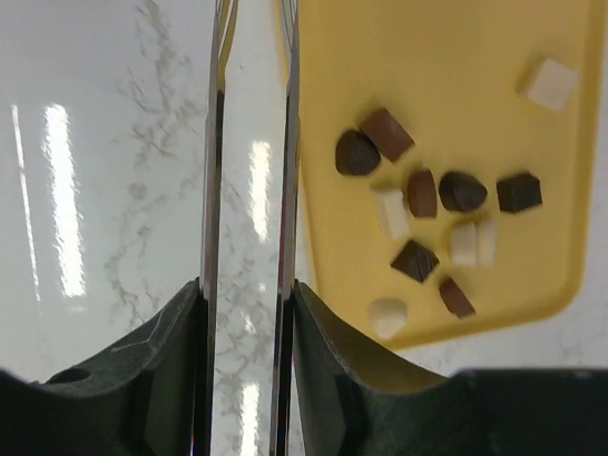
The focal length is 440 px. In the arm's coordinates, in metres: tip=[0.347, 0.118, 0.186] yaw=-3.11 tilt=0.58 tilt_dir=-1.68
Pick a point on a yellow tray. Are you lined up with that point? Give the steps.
Yellow tray: pixel (432, 42)
Where the gripper would land: (226, 189)
Error right in the image ~ 0.142 m
Error up in the image ~ 0.099 m
Image right, in the arm's axes = (cos(yaw), sin(yaw)) = (cos(-3.11), sin(-3.11)) = (-1.000, -0.032)
Image up, in the arm's axes = (-sin(yaw), cos(yaw)) = (0.032, -1.000)
Move = error right * image right + error up * image up = 0.142 * (-1.000, -0.032) + 0.099 * (0.032, -1.000) = (-0.139, -0.104) m
Goal = tip + move = (0.347, 0.118) + (-0.139, -0.104) = (0.208, 0.014) m
Length of the move = sqrt((-0.139)**2 + (-0.104)**2) = 0.174 m
Lined up (within 0.02 m)? 0.174 >= 0.02, so no
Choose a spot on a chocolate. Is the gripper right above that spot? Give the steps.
Chocolate: pixel (392, 140)
Where the gripper would land: (226, 189)
Error right in the image ~ 0.113 m
Error up in the image ~ 0.034 m
Image right, in the arm's axes = (cos(yaw), sin(yaw)) = (cos(-3.11), sin(-3.11)) = (-1.000, -0.032)
Image up, in the arm's axes = (-sin(yaw), cos(yaw)) = (0.032, -1.000)
Move = error right * image right + error up * image up = 0.113 * (-1.000, -0.032) + 0.034 * (0.032, -1.000) = (-0.112, -0.038) m
Goal = tip + move = (0.347, 0.118) + (-0.112, -0.038) = (0.235, 0.080) m
Length of the move = sqrt((-0.112)**2 + (-0.038)**2) = 0.118 m
Lined up (within 0.02 m)? 0.118 >= 0.02, so no
